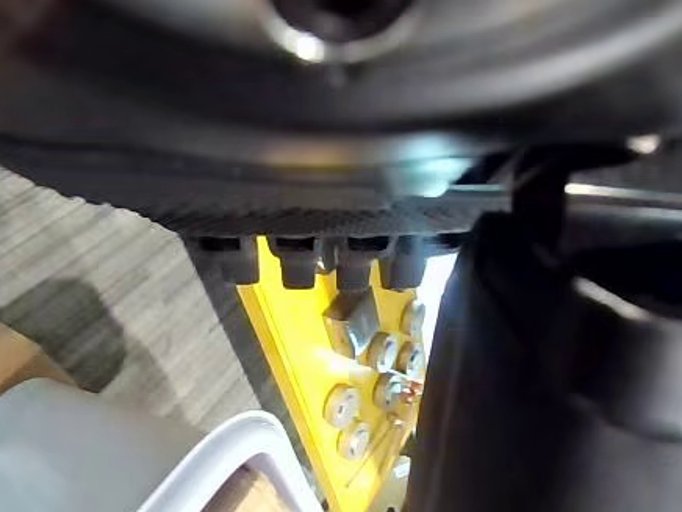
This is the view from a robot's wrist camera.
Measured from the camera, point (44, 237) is 27.6 inches away.
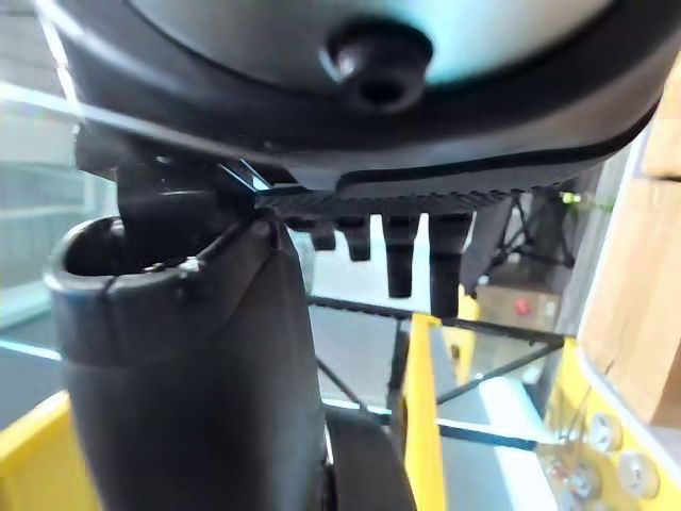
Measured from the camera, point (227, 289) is 2.3 inches away.
